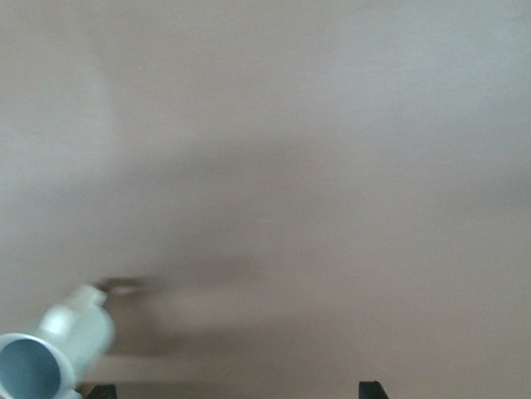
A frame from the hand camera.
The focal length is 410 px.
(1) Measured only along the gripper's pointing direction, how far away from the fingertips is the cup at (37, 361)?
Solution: 0.243 m.
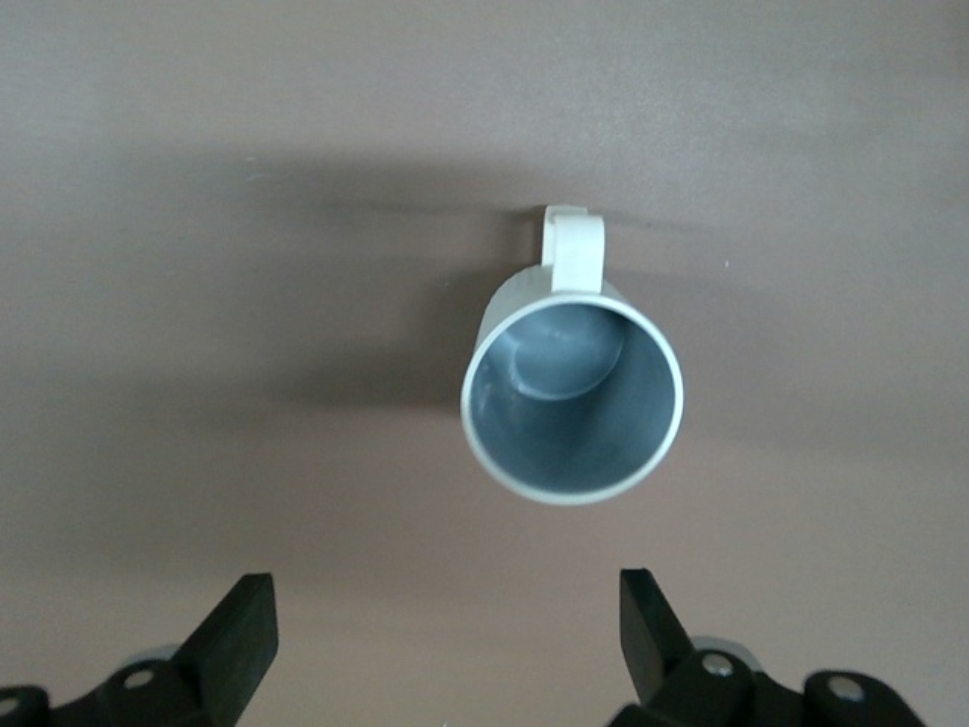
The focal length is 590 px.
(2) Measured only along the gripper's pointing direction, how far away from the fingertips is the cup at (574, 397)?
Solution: 0.158 m.
